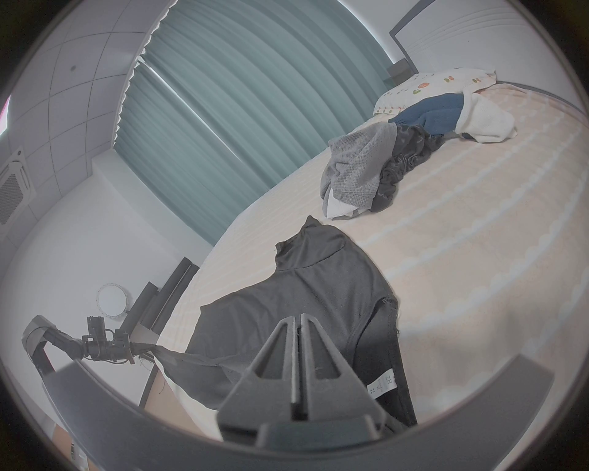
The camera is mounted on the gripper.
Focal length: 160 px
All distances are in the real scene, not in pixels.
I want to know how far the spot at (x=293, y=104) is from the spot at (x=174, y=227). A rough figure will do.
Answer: Approximately 2.4 m.
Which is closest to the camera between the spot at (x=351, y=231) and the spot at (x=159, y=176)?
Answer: The spot at (x=351, y=231).
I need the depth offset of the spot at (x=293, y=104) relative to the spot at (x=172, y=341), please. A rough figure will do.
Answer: Approximately 0.6 m.
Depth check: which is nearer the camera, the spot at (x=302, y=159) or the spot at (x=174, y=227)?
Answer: The spot at (x=302, y=159).
